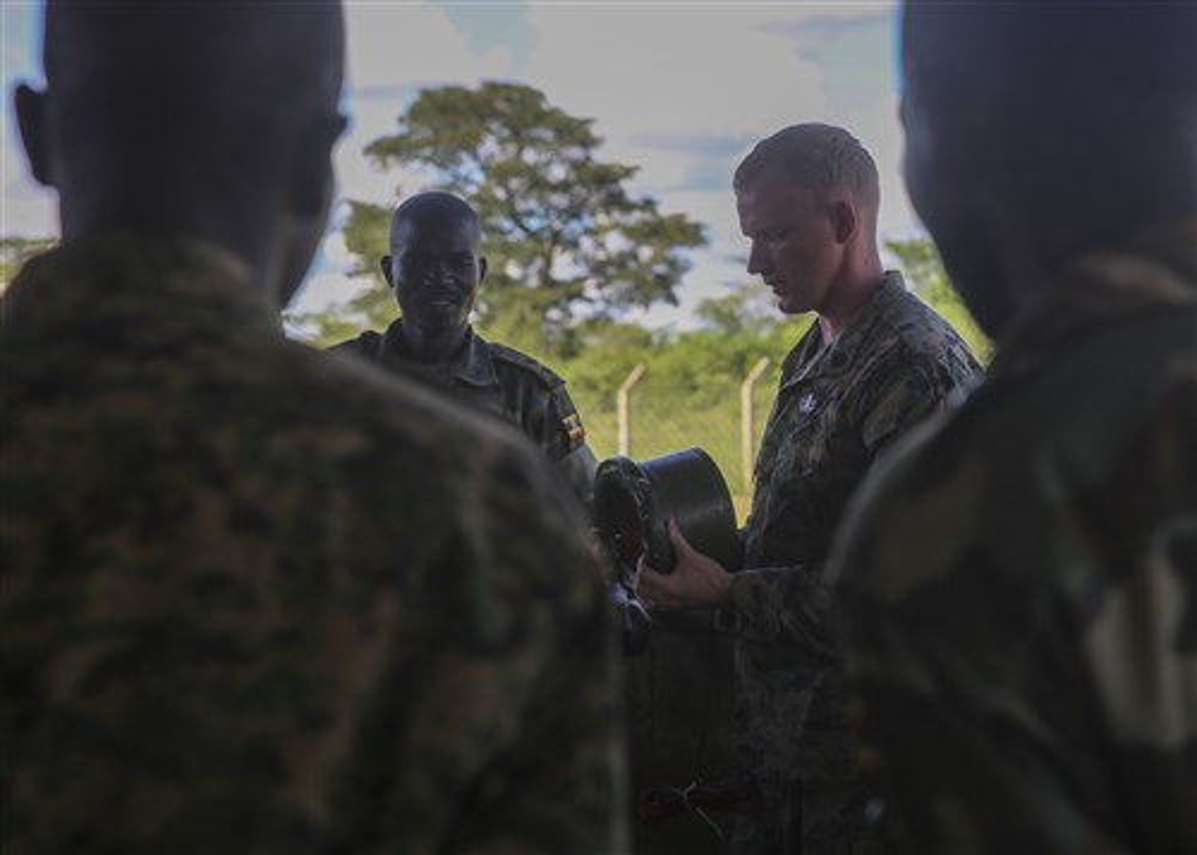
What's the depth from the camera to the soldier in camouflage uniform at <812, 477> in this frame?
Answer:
Somewhere near 284.8 cm.
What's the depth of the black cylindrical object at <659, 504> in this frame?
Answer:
Somewhere near 308.4 cm.
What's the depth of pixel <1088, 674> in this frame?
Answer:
Somewhere near 172.8 cm.
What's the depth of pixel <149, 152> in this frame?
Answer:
Somewhere near 179.2 cm.
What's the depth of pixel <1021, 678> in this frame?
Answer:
Somewhere near 173.3 cm.
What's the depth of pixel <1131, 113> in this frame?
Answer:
Somewhere near 182.3 cm.
